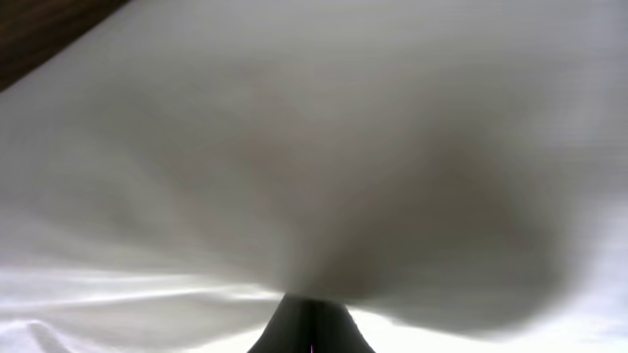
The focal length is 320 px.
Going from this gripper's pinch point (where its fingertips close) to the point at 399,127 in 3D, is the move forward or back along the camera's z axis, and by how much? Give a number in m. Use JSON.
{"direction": "back", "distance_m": 0.019}

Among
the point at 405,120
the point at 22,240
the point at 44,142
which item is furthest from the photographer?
the point at 22,240

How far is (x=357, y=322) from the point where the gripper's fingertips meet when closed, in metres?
0.024

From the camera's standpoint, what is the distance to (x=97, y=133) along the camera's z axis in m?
0.091

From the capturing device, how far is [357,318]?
10.5cm

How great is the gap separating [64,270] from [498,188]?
0.154 metres

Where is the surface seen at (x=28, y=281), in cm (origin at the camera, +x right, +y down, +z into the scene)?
(-11.7, 4.4, 13.1)

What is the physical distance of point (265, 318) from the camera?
11.4 cm

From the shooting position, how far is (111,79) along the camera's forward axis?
81 mm

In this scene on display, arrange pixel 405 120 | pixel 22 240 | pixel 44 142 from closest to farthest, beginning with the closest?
1. pixel 405 120
2. pixel 44 142
3. pixel 22 240

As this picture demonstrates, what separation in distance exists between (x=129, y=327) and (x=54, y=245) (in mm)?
45

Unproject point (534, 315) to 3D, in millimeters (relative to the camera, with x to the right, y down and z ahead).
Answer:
(64, 40, 91)

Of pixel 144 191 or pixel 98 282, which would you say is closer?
pixel 144 191

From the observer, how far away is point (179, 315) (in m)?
0.124

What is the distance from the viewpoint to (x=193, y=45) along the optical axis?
7.4 cm

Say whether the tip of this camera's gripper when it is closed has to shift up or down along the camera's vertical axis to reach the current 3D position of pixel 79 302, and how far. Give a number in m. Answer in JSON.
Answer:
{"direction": "down", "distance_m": 0.019}

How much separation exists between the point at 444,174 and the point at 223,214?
0.208ft

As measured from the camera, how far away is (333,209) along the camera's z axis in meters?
0.088

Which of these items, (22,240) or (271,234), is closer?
(271,234)

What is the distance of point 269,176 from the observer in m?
0.088

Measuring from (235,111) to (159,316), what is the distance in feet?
0.313

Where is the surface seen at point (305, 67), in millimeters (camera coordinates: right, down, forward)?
(-1, -25, 72)

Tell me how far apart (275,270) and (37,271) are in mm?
102

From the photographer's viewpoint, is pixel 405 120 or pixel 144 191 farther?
pixel 144 191

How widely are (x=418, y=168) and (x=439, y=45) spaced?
2.8cm

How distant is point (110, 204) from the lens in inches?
4.10

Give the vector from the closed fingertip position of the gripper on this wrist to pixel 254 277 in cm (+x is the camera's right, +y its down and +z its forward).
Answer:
(-1.8, -0.1, 1.0)
